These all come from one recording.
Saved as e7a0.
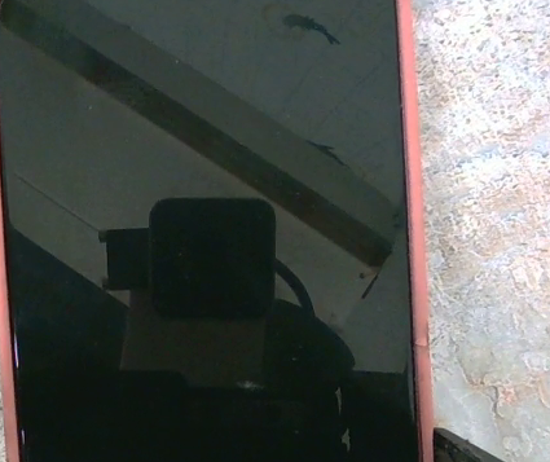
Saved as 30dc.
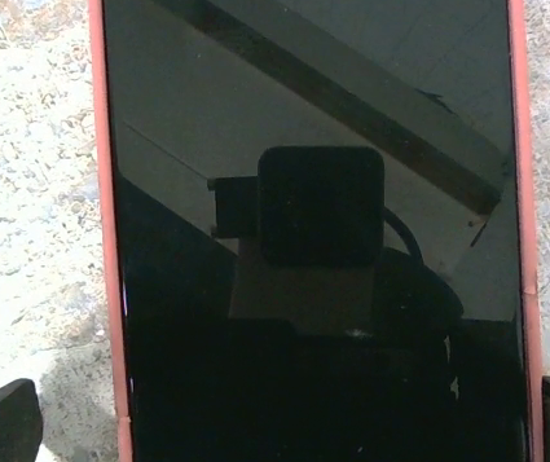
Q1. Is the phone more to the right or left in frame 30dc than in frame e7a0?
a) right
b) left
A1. a) right

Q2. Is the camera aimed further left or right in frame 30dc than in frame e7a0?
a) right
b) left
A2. b) left

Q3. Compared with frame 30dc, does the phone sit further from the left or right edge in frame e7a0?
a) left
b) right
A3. b) right

